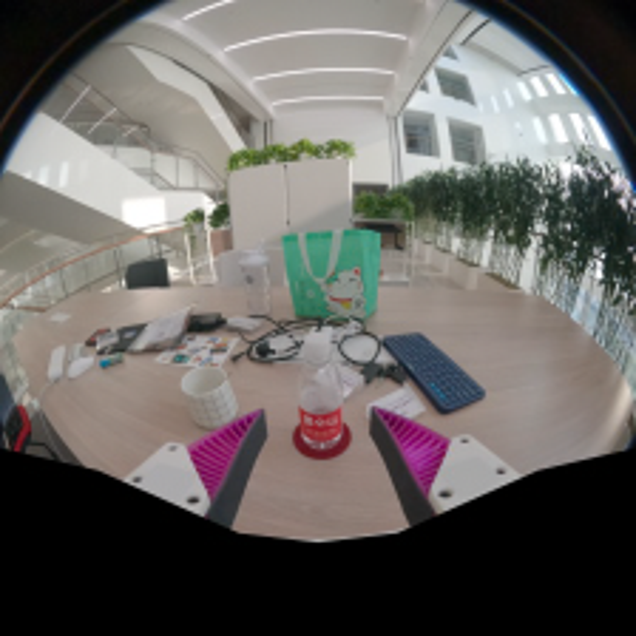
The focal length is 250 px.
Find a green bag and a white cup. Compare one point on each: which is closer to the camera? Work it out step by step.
Green bag: pixel (336, 273), depth ≈ 66.4 cm
White cup: pixel (214, 401), depth ≈ 34.3 cm
Compare the depths: 34.3 < 66.4
Closer to the camera: white cup
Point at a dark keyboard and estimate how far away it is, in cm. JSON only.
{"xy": [450, 387], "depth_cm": 41.6}
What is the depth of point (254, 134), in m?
6.330
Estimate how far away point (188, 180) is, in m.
4.291
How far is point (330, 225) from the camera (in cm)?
290.6
